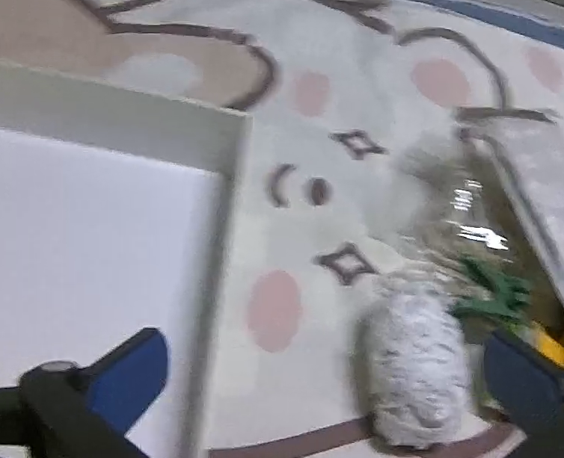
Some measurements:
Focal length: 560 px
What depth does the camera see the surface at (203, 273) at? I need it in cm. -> 30.4 centimeters
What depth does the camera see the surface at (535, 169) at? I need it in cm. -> 30.0 centimeters
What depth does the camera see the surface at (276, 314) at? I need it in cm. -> 29.6 centimeters
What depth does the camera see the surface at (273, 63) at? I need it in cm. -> 40.3 centimeters
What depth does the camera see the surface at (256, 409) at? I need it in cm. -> 26.2 centimeters
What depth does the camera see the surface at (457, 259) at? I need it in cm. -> 32.1 centimeters
